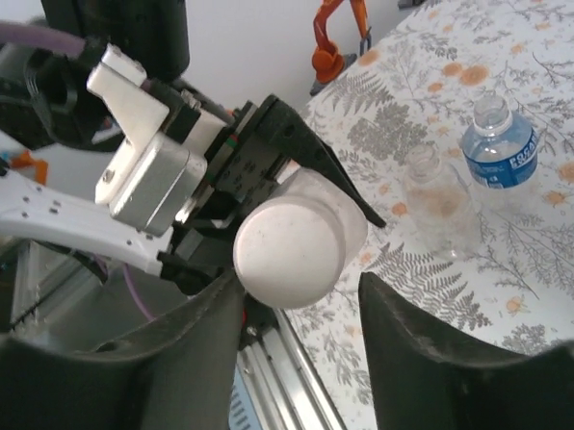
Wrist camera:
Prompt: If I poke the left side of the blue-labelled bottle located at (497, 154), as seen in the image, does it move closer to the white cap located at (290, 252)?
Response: no

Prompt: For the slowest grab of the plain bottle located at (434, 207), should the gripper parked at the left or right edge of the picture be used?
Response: left

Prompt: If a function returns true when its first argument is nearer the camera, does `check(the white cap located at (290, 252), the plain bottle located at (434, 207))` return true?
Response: yes

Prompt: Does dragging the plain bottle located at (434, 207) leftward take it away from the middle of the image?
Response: no

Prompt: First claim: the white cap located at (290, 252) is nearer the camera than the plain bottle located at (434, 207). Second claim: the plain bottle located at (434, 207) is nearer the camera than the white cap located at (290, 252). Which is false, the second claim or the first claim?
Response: the second claim

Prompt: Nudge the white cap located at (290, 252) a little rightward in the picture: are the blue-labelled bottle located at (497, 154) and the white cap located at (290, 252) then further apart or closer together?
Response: closer together

